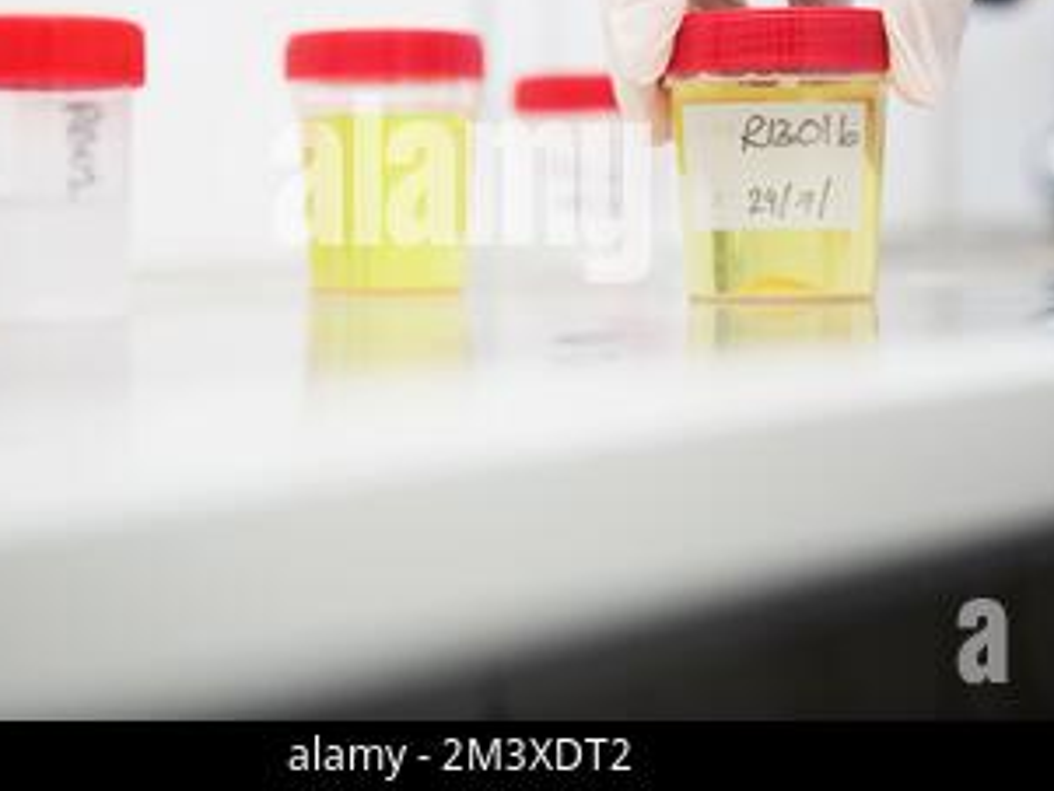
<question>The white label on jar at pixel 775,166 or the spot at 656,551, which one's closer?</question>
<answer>That would be the spot at 656,551.</answer>
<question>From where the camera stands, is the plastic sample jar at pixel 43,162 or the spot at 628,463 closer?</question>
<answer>The spot at 628,463 is closer.</answer>
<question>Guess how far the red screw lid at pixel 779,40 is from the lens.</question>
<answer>Around 53.2cm.</answer>
